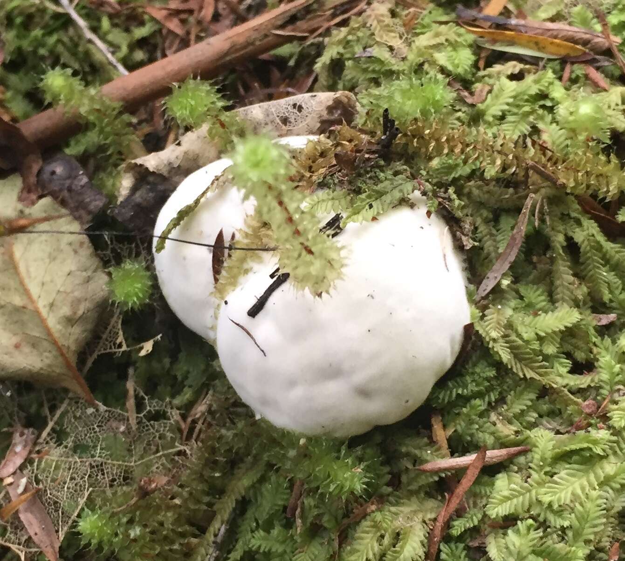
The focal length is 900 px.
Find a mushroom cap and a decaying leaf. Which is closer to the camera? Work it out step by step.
Mushroom cap: pixel (352, 330), depth ≈ 13.1 cm
Decaying leaf: pixel (542, 29), depth ≈ 15.6 cm
Depths: 13.1 < 15.6
Closer: mushroom cap
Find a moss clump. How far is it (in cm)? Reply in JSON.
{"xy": [130, 284], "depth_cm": 16.0}
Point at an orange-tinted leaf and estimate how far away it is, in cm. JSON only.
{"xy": [528, 40], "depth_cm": 15.6}
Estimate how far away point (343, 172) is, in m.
0.14
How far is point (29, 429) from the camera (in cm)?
16.9
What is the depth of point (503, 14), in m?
0.16
